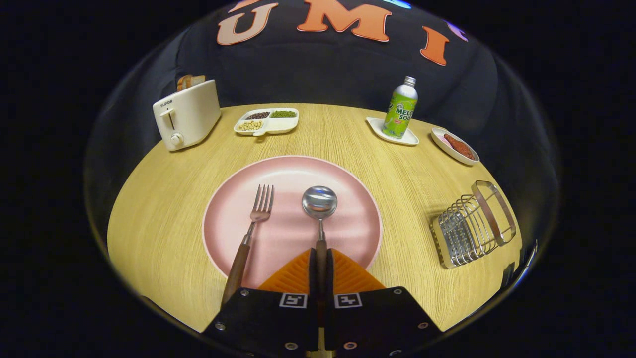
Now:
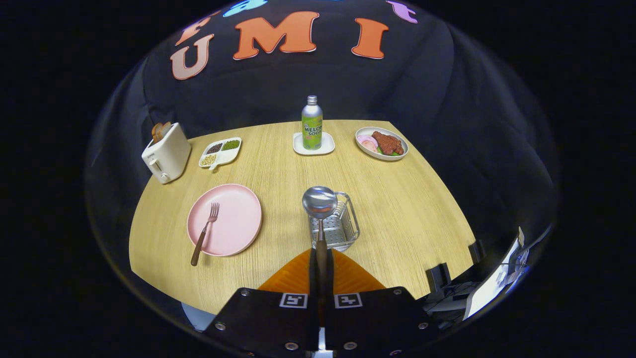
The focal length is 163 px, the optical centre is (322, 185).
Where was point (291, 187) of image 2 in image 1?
[390, 173]
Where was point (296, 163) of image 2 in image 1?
[384, 148]
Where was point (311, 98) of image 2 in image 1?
[409, 78]
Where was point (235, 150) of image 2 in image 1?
[293, 119]
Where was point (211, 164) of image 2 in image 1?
[256, 130]
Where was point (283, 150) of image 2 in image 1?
[360, 132]
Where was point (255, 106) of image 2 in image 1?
[310, 84]
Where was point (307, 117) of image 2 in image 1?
[404, 96]
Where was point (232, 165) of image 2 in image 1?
[289, 136]
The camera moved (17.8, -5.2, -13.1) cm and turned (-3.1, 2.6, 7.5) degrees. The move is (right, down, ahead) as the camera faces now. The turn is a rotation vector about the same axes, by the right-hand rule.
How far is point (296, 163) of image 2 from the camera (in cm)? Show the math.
Match in image 1: (384, 148)
Lens distortion: too large to triangulate
Depth by eye ≈ 45.8 cm
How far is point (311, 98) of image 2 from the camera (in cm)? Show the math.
Match in image 1: (409, 78)
Lens distortion: too large to triangulate
Depth by eye ≈ 36.0 cm
